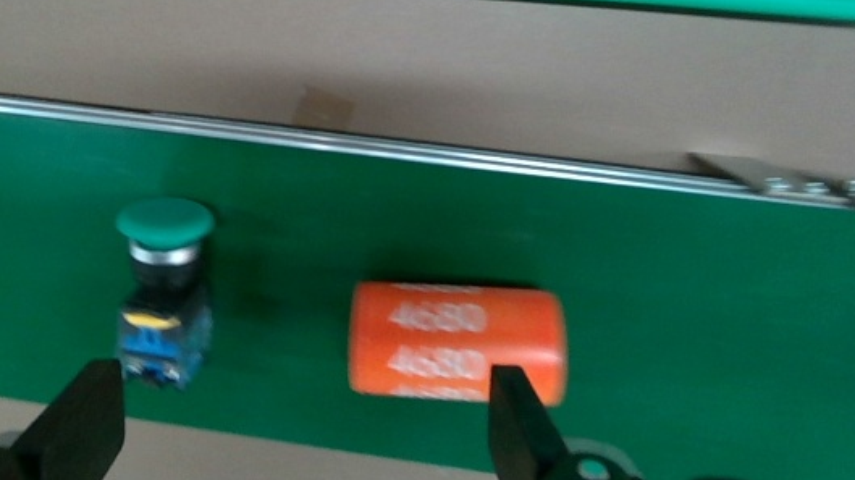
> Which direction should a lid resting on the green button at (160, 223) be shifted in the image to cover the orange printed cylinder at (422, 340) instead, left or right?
Right.
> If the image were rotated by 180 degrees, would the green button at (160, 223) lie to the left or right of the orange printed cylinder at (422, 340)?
Right.
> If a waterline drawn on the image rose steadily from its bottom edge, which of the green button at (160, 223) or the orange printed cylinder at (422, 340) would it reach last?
The green button.
